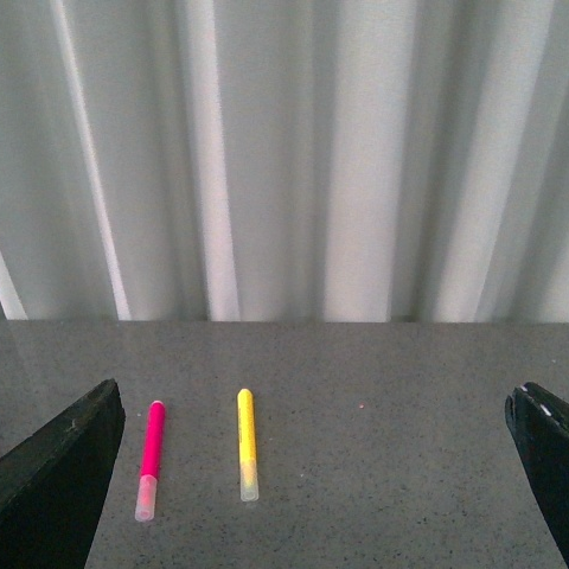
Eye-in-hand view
<question>If something struck the pink pen at (154, 435) on its left as seen in the photo, would the pink pen at (154, 435) move toward the edge or the middle of the frame?
A) the edge
B) the middle</question>
<answer>B</answer>
<question>Which side edge of the image is the yellow marker at (247, 432) not nearer to than the pink pen at (154, 435), right or left?
A) right
B) left</question>
<answer>B</answer>
